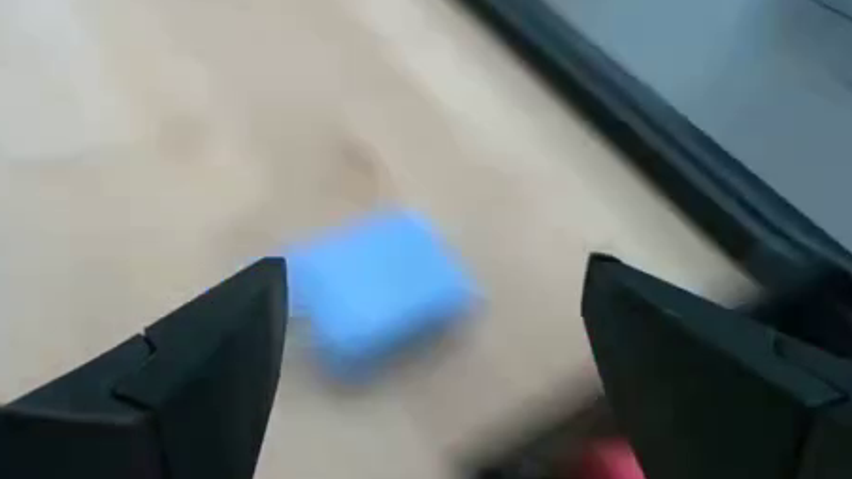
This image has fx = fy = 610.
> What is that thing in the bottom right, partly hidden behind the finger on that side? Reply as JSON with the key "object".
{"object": "a blurry pinkish-red item, too hidden to identify"}
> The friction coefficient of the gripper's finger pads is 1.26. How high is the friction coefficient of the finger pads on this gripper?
The finger pads have a friction coefficient of 1.26.
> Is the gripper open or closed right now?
It's open
> left or right of the jaws: the light-blue block @ <376, 287>
left
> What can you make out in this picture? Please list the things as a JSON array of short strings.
["two black gripper fingers", "blue block", "pale wooden-looking surface", "grey panel with a dark edge", "pinkish-red object"]
> how far in front of the tool tip is the light-blue block @ <376, 287>, along the approach
8.0cm
